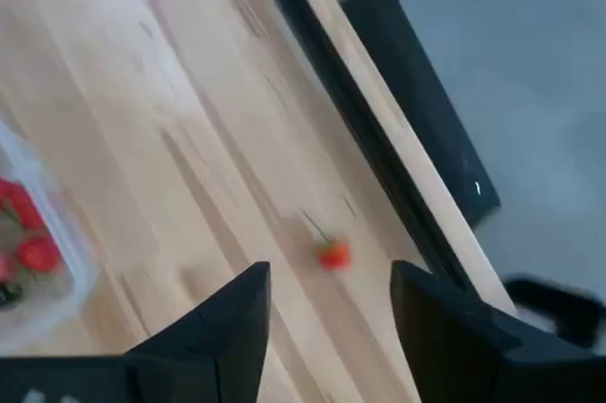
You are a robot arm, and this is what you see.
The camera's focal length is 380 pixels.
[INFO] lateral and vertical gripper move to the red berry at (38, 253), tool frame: 22 cm to the left and 8 cm down
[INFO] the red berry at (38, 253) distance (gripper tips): 29 cm
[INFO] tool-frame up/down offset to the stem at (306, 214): 6 cm down
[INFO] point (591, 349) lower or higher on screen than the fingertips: lower
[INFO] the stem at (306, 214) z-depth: 32 cm
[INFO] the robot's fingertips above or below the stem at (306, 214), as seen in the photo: below
